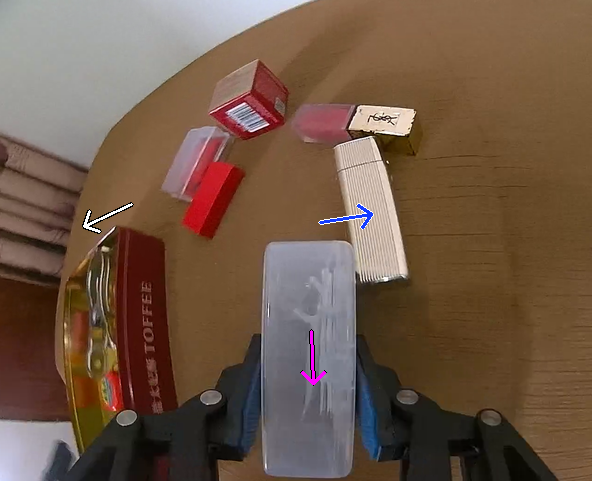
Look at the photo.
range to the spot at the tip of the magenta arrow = 8.8 centimetres
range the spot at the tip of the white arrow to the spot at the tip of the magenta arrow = 59.0 centimetres
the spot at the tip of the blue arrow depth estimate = 13.9 centimetres
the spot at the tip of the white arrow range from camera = 47.2 centimetres
